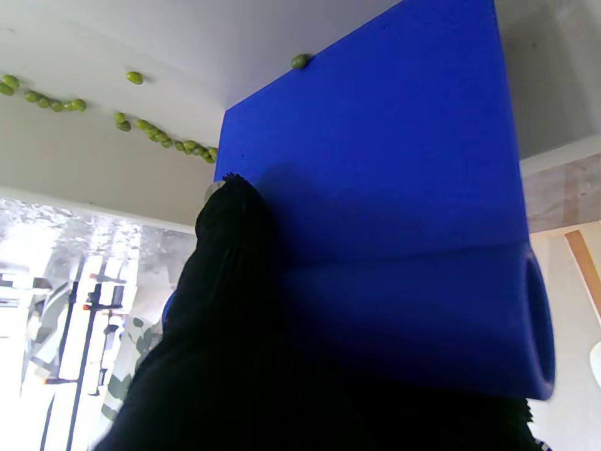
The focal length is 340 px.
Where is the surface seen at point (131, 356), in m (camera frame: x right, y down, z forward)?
(-0.518, 0.403, 1.094)

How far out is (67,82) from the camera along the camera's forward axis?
0.495ft

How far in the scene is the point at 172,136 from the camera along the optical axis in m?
0.185

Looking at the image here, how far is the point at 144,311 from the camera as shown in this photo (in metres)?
1.136

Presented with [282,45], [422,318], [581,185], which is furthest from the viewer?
[581,185]

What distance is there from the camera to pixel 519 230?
0.056 m

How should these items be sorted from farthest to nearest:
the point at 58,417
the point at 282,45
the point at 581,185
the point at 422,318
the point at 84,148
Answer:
the point at 58,417
the point at 581,185
the point at 84,148
the point at 282,45
the point at 422,318

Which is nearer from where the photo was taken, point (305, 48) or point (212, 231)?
point (212, 231)

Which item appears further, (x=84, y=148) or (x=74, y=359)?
(x=74, y=359)

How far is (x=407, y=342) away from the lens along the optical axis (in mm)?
64

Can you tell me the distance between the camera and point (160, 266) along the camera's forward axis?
0.575 m

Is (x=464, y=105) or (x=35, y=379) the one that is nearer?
(x=464, y=105)

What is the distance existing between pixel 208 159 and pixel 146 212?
0.044m

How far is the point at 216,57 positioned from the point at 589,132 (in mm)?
125

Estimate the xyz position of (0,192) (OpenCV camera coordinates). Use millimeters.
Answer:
(-135, -15, 165)

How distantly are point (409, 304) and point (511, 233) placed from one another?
0.022 metres

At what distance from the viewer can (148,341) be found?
1097mm

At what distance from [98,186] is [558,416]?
34.0cm

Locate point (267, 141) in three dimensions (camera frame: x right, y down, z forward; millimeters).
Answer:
(-12, -30, 125)

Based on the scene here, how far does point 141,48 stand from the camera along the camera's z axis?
129mm

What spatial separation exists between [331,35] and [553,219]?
26.5 centimetres

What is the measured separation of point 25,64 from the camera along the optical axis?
143mm

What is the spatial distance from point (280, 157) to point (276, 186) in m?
0.011
